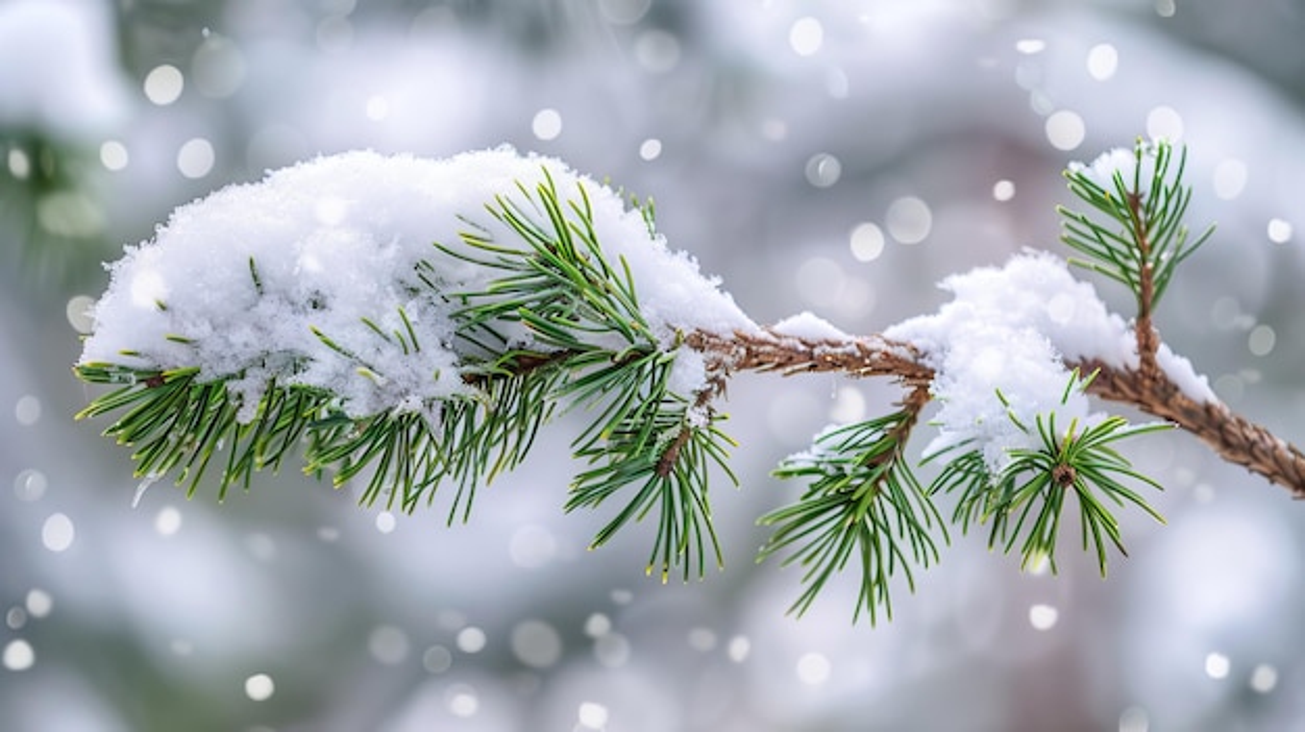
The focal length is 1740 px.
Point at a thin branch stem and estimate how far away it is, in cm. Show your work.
Location: (1145, 290)
Endpoints: (1137, 194), (1151, 378)
Size in pixels = sqrt((1151 - 1137)^2 + (378 - 194)^2) = 185 px
Actual size: about 4.7 cm
Distance = focal length * actual size / size in pixels = 1740 * 4.7 / 185 = 44.2 cm
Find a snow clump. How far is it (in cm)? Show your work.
Location: (363, 280)
Endpoints: (101, 299), (713, 280)
Size in pixels = sqrt((713 - 101)^2 + (299 - 280)^2) = 612 px
Actual size: about 12.9 cm
Distance = focal length * actual size / size in pixels = 1740 * 12.9 / 612 = 36.7 cm
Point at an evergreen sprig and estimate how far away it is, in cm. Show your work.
Location: (676, 434)
Endpoints: (92, 401), (1301, 459)
Size in pixels = sqrt((1301 - 92)^2 + (459 - 401)^2) = 1210 px
Actual size: about 27.4 cm
Distance = focal length * actual size / size in pixels = 1740 * 27.4 / 1210 = 39.4 cm
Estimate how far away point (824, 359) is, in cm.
40.8
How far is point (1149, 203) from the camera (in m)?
0.438
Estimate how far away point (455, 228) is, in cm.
37.9
